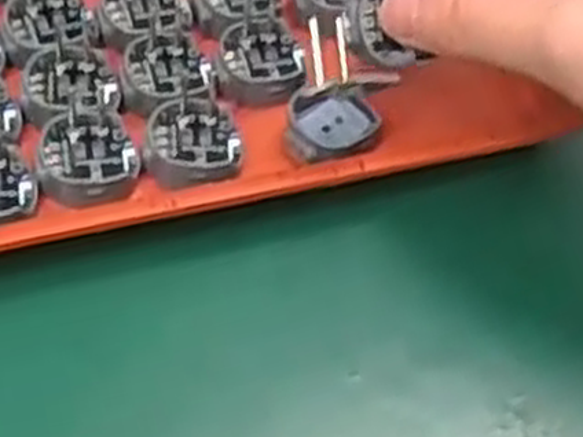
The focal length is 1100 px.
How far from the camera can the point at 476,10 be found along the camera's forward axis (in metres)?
0.28

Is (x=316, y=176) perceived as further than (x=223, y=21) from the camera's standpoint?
No

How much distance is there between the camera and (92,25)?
1.101 feet

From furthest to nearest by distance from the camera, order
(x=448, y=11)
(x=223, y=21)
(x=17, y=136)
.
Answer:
(x=223, y=21) > (x=17, y=136) > (x=448, y=11)

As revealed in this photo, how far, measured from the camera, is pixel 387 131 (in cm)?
33.4

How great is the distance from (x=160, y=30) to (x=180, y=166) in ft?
0.17

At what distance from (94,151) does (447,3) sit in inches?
4.20

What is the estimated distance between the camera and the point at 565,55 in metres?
0.26

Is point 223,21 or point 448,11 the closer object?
point 448,11

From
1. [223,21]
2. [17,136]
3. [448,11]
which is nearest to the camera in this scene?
[448,11]

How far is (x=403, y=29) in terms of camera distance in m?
0.29

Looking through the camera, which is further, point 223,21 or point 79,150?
point 223,21

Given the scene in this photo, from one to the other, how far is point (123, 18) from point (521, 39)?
0.13 meters

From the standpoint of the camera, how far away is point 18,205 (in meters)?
0.30

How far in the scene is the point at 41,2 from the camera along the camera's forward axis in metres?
0.34

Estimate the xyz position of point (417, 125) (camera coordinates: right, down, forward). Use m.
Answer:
(0.038, -0.028, 0.336)

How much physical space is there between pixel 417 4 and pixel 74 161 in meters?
0.10

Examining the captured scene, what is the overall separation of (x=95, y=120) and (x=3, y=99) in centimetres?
2.8

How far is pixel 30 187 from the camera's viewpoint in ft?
0.99

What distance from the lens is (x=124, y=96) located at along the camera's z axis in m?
0.32

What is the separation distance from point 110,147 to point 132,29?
1.77 inches

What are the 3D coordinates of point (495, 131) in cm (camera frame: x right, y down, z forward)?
(6.1, -2.6, 32.8)

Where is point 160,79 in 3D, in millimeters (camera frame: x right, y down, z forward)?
(-39, -42, 328)
